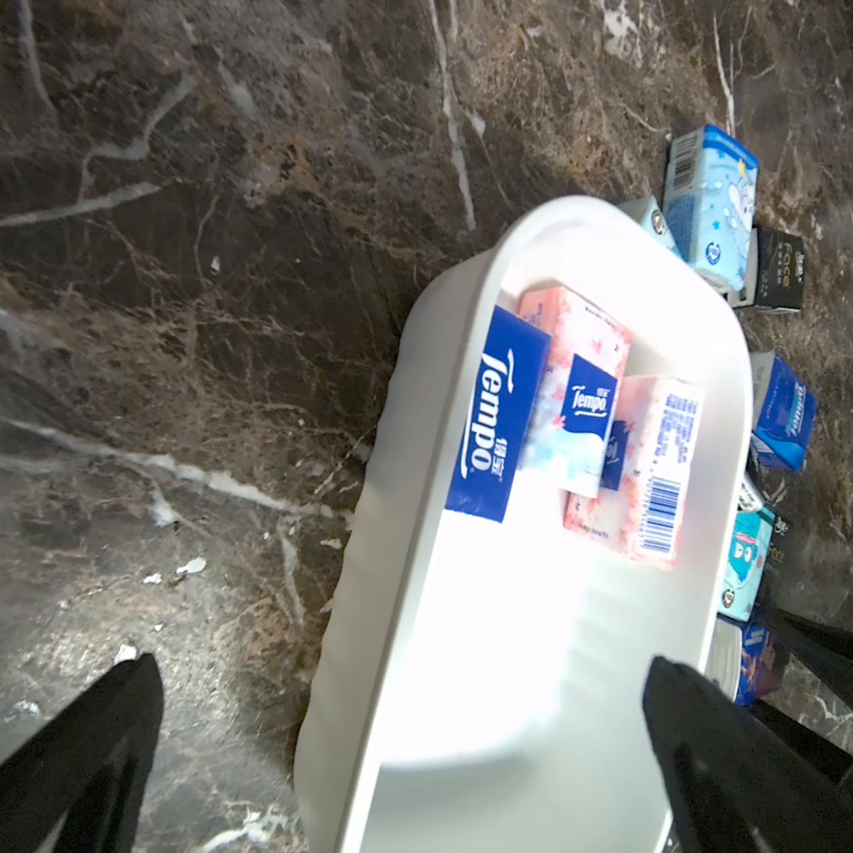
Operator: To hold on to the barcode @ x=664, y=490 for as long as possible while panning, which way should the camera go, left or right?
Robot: right
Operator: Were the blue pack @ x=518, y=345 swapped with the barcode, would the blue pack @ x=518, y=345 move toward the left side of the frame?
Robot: no
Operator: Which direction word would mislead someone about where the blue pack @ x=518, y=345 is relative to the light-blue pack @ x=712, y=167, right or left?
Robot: right
